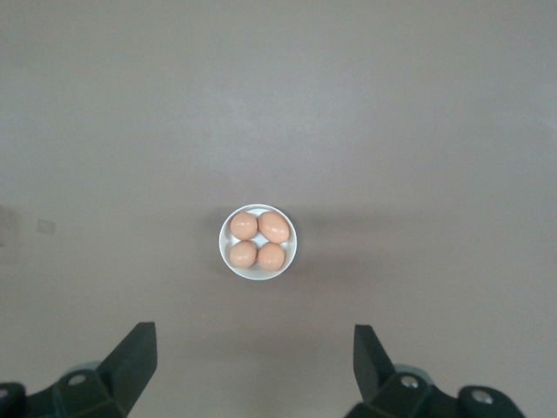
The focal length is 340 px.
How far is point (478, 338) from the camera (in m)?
0.589
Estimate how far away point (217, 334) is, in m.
0.589
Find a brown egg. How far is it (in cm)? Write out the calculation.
Location: (273, 226)
Opposite edges: (261, 214), (286, 240)
Apparent size = sqrt((286 - 261)**2 + (240 - 214)**2) = 36 px
True size ~ 5.6 cm
Distance = focal length * true size / apparent size = 340 * 5.6 / 36 = 52.9 cm
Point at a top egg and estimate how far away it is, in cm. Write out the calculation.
Location: (244, 222)
Opposite edges: (244, 212), (244, 239)
Apparent size = 239 - 212 = 27 px
True size ~ 4.1 cm
Distance = focal length * true size / apparent size = 340 * 4.1 / 27 = 51.6 cm
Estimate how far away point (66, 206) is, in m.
0.556
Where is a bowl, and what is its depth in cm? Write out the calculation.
Location: (227, 239)
Opposite edges: (219, 242), (296, 242)
Apparent size = 296 - 219 = 77 px
True size ~ 12.0 cm
Distance = focal length * true size / apparent size = 340 * 12.0 / 77 = 53.0 cm
